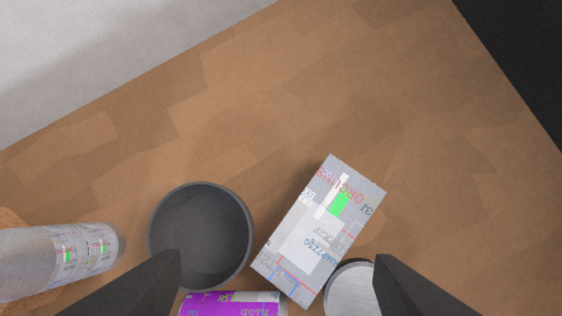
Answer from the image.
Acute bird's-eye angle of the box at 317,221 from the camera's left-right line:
54 degrees
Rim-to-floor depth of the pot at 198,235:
4.3 cm
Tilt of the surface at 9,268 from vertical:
27 degrees
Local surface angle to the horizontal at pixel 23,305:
90 degrees
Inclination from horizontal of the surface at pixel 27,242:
63 degrees
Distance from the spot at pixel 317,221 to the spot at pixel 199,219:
15.0 cm
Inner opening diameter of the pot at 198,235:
11.2 cm
